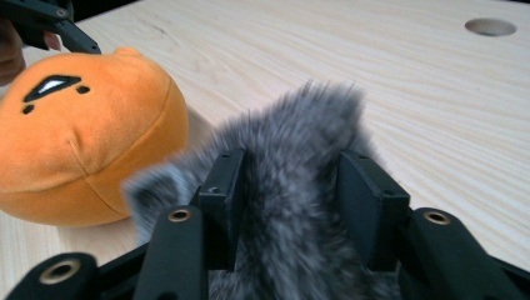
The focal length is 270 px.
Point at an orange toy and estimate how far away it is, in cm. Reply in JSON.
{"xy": [94, 116], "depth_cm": 13.7}
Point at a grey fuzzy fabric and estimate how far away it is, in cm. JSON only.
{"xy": [296, 264], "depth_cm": 9.0}
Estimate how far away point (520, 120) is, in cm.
21.0
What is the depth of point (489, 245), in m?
0.151
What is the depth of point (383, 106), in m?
0.241
